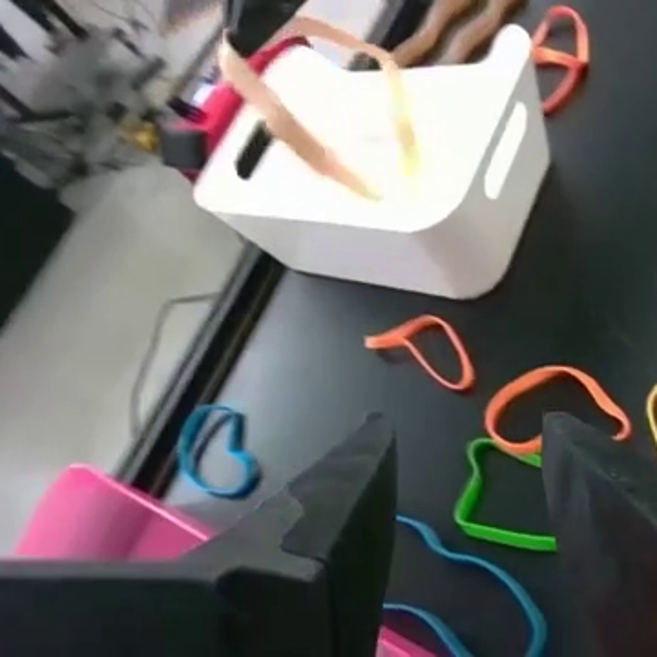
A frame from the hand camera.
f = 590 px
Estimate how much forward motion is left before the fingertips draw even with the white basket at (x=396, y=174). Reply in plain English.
The axial distance from the jaws to the white basket at (x=396, y=174) is 33.1 centimetres.
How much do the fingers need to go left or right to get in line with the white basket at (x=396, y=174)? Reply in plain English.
To line the gripper up with the white basket at (x=396, y=174), it needs to move 2.6 centimetres to the left.
